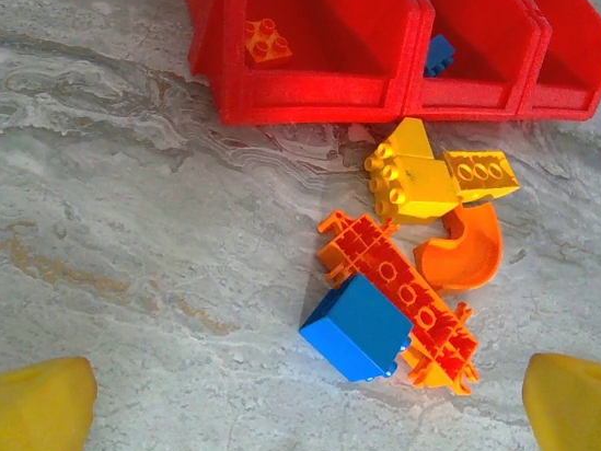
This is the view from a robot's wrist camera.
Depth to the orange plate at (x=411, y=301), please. Around 23.0 cm.
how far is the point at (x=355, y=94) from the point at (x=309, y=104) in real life Around 3.3 cm.
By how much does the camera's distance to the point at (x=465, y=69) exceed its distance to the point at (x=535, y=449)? Around 10.1 cm.
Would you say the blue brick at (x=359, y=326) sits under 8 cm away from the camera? No.
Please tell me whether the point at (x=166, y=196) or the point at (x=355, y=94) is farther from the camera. The point at (x=355, y=94).
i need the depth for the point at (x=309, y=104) Around 24.1 cm.
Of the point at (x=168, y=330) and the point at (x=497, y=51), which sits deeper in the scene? The point at (x=497, y=51).
